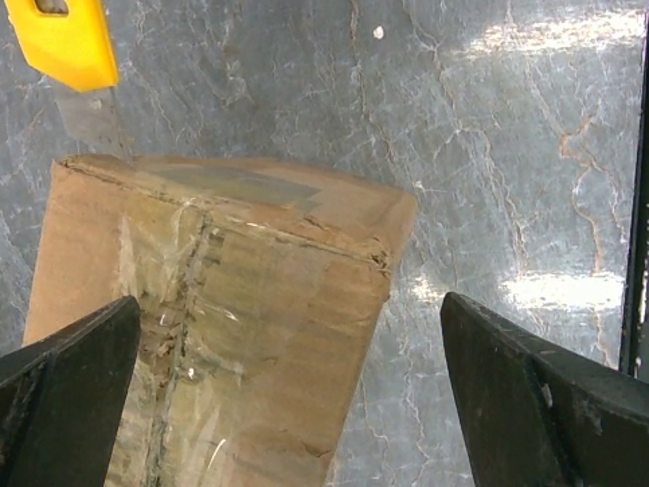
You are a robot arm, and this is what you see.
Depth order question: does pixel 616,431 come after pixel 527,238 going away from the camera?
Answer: no
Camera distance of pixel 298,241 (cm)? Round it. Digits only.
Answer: 14
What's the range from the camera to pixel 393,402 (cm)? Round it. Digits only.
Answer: 37
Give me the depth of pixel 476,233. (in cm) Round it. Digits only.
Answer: 34
